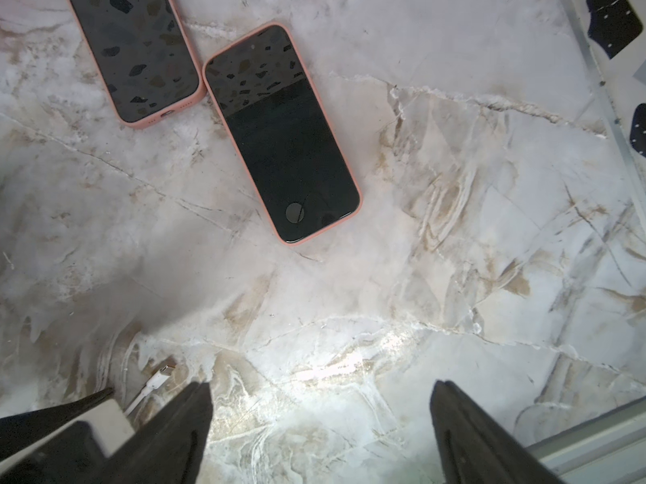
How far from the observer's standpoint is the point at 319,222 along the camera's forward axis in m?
0.211

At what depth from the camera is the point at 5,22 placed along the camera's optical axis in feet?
0.715

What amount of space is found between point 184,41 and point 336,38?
117 mm

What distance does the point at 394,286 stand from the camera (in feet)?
0.729

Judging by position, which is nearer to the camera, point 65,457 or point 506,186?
point 65,457

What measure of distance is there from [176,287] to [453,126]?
10.06 inches

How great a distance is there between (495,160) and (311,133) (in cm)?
14.8

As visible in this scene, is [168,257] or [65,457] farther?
[168,257]

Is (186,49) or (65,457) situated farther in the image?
(186,49)

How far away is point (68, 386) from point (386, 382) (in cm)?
26.9

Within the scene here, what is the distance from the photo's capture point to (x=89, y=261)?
225mm

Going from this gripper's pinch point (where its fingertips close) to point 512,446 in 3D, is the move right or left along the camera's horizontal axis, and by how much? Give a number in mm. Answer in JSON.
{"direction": "right", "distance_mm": 45}

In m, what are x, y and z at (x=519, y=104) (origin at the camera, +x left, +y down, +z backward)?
(-0.156, -0.102, -0.215)

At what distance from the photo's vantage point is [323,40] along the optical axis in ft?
0.708

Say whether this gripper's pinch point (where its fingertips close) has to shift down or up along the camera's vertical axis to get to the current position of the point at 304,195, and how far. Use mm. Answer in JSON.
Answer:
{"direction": "up", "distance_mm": 83}

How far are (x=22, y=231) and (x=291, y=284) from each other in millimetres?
227

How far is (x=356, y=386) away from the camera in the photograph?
0.742 feet

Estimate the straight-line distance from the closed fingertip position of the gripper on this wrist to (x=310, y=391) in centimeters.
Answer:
14.7

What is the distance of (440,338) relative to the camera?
8.79 inches

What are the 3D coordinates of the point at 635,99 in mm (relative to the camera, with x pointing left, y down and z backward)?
(-279, -119, -241)

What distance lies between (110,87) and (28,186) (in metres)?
0.105

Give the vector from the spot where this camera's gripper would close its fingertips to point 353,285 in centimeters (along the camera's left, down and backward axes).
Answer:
(-2.5, -1.7, -12.7)

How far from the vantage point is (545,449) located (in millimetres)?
226

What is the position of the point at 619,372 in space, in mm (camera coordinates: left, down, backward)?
(-243, 100, -222)

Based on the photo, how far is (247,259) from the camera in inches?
8.76
